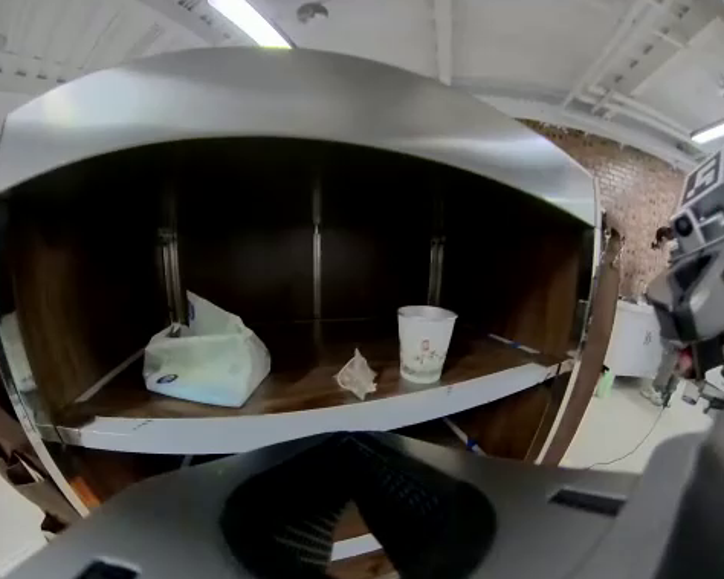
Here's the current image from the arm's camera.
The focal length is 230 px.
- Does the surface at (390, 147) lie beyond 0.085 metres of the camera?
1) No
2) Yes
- 2)
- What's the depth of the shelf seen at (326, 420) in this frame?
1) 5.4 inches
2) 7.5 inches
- 2)
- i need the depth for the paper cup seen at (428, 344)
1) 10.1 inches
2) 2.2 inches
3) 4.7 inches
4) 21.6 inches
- 1)
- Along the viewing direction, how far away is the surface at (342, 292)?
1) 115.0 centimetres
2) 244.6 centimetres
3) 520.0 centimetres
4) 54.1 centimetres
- 4)
